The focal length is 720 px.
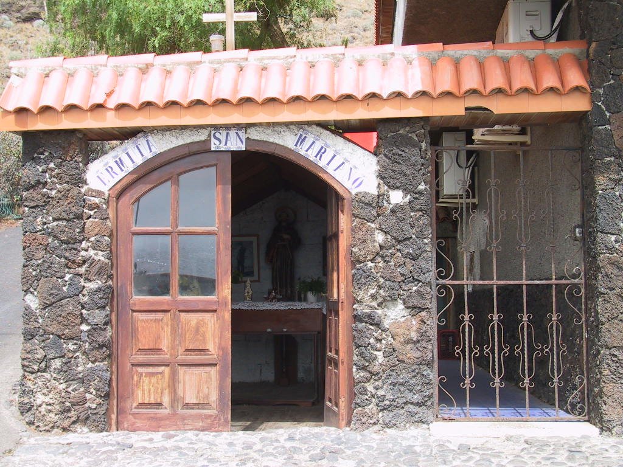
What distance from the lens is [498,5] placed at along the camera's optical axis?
8789 mm

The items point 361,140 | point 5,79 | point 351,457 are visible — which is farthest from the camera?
point 5,79

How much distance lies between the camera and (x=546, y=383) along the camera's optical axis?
300 inches

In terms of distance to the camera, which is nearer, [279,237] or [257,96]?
[257,96]

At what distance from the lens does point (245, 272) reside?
39.5 ft

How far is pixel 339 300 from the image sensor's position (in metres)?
6.64

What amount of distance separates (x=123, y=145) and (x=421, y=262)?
116 inches

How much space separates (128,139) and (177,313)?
68.6 inches

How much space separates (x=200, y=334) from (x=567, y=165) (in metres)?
3.88

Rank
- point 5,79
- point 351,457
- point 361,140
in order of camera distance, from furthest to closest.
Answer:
point 5,79 → point 361,140 → point 351,457

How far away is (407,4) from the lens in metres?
9.17

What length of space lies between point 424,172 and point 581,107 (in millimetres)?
1460

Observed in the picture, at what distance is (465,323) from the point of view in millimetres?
6418

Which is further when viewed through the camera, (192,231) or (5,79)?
(5,79)

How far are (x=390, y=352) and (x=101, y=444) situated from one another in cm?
262

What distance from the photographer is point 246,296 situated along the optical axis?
10984 millimetres

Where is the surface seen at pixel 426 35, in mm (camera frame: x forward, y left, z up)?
(10367, -1658, 2847)

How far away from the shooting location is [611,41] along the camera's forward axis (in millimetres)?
6266

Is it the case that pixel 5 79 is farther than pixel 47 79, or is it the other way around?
pixel 5 79

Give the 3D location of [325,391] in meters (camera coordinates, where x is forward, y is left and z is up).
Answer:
(7.05, -0.14, -1.55)

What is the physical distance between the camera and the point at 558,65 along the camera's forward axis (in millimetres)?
6391

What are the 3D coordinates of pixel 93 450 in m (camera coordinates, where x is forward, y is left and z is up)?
(5.99, 1.81, -1.81)

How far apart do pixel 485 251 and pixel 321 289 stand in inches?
101
